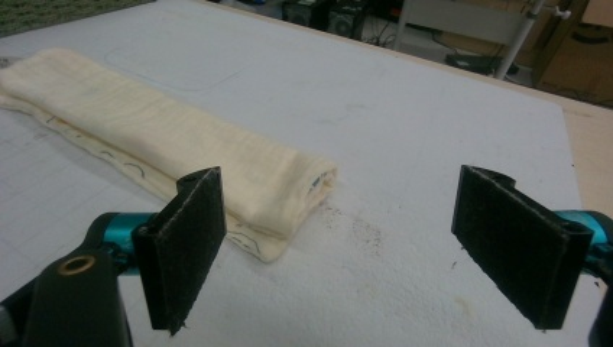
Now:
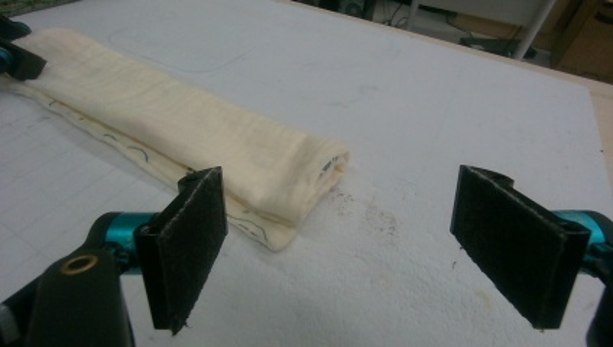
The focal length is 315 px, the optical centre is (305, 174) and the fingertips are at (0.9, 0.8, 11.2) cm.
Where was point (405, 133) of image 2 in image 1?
[390, 149]
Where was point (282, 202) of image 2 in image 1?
[274, 216]
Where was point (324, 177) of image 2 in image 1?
[314, 192]
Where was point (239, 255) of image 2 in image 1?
[232, 266]
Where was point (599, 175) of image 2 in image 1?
[570, 188]
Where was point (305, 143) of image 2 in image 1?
[296, 160]
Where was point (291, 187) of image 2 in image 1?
[282, 201]
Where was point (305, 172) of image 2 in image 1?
[296, 188]
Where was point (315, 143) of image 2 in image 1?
[306, 160]
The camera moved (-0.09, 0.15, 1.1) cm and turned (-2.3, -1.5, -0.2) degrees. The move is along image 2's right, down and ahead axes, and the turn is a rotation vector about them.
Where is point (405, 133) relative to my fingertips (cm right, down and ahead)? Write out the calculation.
Match in image 1: (390, 149)
Lens distortion: small
Corrected for the turn = (390, 149) rotated by (2.3, 1.5, 0.2) degrees = (399, 136)
Disparity in x = 399 - 405 = -6 px, too small to triangulate
Depth ≈ 25.1 cm
Right of the camera = (x - centre x) * depth / focal length = (405 - 305) * 25.1 / 315 = 8.0 cm
Down from the camera = (y - centre y) * depth / focal length = (133 - 174) * 25.1 / 315 = -3.3 cm
From the fingertips = (right, down, depth) - fingertips = (8.0, -3.3, 25.1) - (0.9, 0.8, 11.2) = (7.1, -4.1, 13.9) cm
Between the fingers? no
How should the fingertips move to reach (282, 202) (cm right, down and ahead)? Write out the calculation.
Match in image 1: (274, 216)
Lens distortion: small
Corrected for the turn = (274, 216) rotated by (2.3, 1.5, 0.2) degrees = (282, 203)
Disparity in y = 203 - 202 = 1 px, too small to triangulate
Depth ≈ 16.9 cm
Right of the camera = (x - centre x) * depth / focal length = (282 - 305) * 16.9 / 315 = -1.2 cm
Down from the camera = (y - centre y) * depth / focal length = (202 - 174) * 16.9 / 315 = 1.5 cm
From the fingertips = (right, down, depth) - fingertips = (-1.2, 1.5, 16.9) - (0.9, 0.8, 11.2) = (-2.1, 0.7, 5.7) cm
Between the fingers? no
